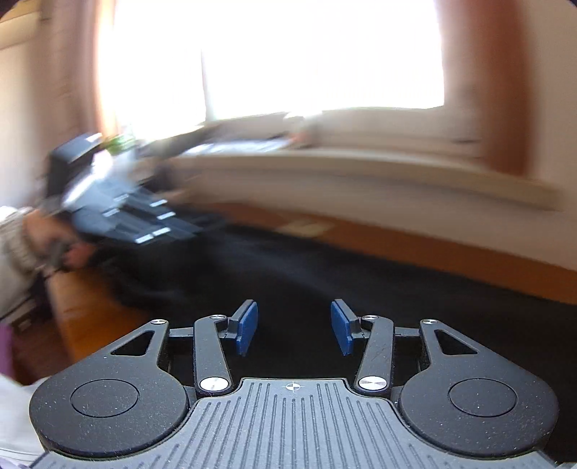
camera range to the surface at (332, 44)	453 millimeters
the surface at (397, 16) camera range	340 millimeters
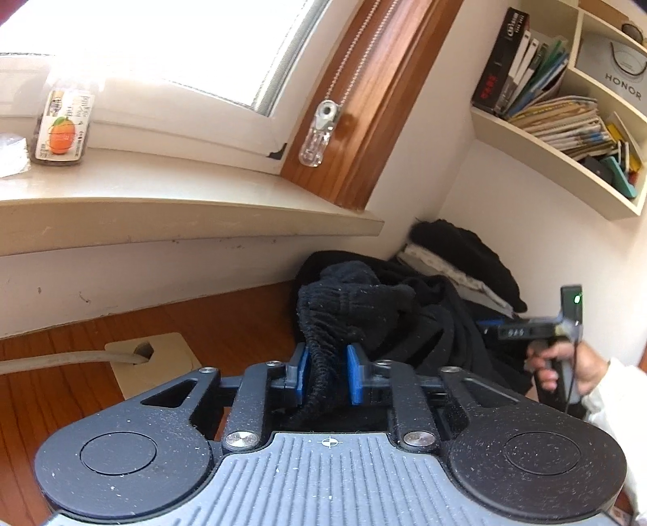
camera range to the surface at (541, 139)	590 millimeters
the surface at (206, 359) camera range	221 millimeters
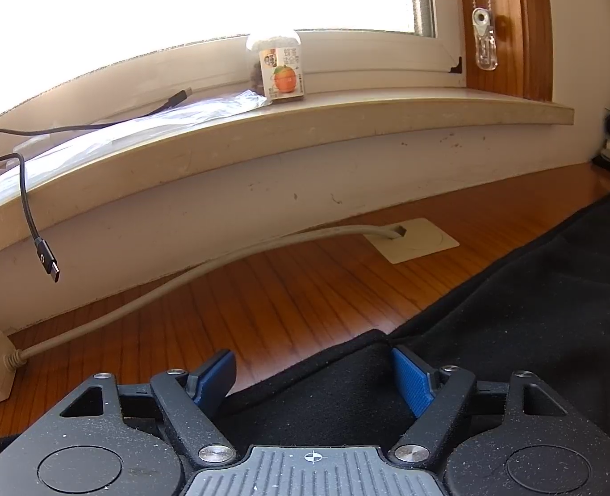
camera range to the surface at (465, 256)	252 millimeters
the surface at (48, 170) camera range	171 millimeters
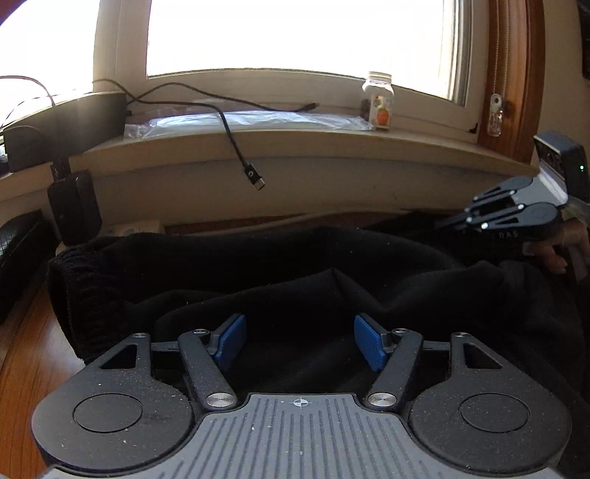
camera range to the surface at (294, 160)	305 millimeters
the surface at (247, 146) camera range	254 millimeters
